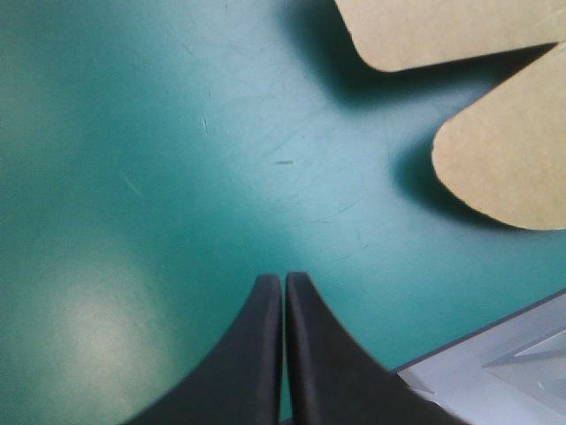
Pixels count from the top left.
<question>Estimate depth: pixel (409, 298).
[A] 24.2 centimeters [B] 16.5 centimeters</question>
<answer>[A] 24.2 centimeters</answer>
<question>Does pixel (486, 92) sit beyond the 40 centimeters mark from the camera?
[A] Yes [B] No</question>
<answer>[B] No</answer>
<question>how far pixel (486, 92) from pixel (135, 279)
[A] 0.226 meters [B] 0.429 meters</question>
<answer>[A] 0.226 meters</answer>
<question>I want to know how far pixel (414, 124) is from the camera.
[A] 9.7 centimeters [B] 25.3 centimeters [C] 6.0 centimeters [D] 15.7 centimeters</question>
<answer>[B] 25.3 centimeters</answer>
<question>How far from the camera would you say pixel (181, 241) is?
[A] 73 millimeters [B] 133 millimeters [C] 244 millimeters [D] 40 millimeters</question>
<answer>[C] 244 millimeters</answer>
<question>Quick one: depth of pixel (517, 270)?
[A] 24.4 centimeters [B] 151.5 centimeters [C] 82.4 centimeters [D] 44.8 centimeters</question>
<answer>[A] 24.4 centimeters</answer>
